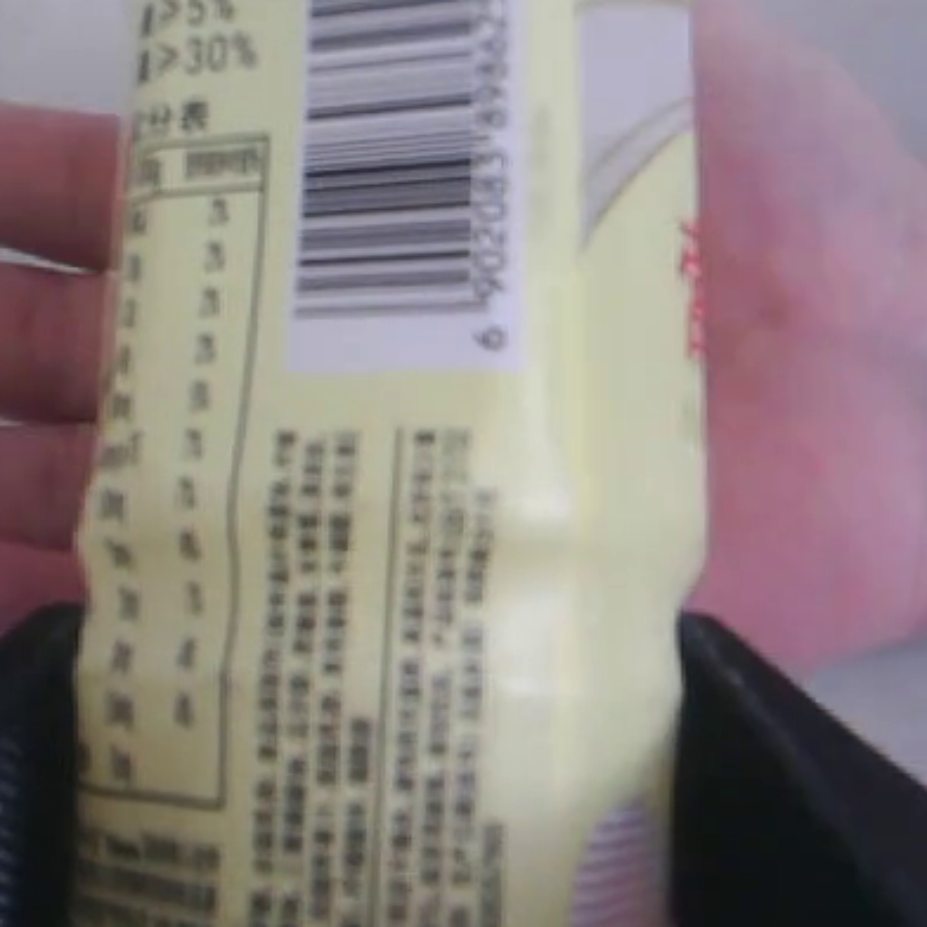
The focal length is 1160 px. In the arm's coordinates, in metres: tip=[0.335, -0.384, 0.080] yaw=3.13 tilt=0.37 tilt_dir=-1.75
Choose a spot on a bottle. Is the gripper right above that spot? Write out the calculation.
Bottle: pixel (405, 464)
Going straight down, the gripper lands at: (392, 694)
Gap right in the picture ≈ -0.001 m
Gap up in the picture ≈ 0.026 m
Picture right, in the arm's axes = (cos(yaw), sin(yaw)) = (cos(3.13), sin(3.13)) = (-1.000, 0.012)
Picture up, in the arm's axes = (-sin(yaw), cos(yaw)) = (-0.012, -1.000)
Move = gap right · picture right + gap up · picture up = -0.001 · (-1.000, 0.012) + 0.026 · (-0.012, -1.000) = (0.001, -0.026) m
Target = tip + move = (0.335, -0.384) + (0.001, -0.026) = (0.336, -0.410) m
Length of the move = √(0.001² + (-0.026)²) = 0.026 m
Lined up (within 0.02 m)? 0.026 ≥ 0.02, so no
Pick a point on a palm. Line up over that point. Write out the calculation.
Palm: pixel (854, 415)
Going straight down, the gripper lands at: (392, 694)
Gap right in the picture ≈ 0.058 m
Gap up in the picture ≈ 0.029 m
Picture right, in the arm's axes = (cos(yaw), sin(yaw)) = (cos(3.13), sin(3.13)) = (-1.000, 0.012)
Picture up, in the arm's axes = (-sin(yaw), cos(yaw)) = (-0.012, -1.000)
Move = gap right · picture right + gap up · picture up = 0.058 · (-1.000, 0.012) + 0.029 · (-0.012, -1.000) = (-0.058, -0.028) m
Target = tip + move = (0.335, -0.384) + (-0.058, -0.028) = (0.277, -0.412) m
Length of the move = √((-0.058)² + (-0.028)²) = 0.064 m
Lined up already (within 0.02 m)? 0.064 ≥ 0.02, so no
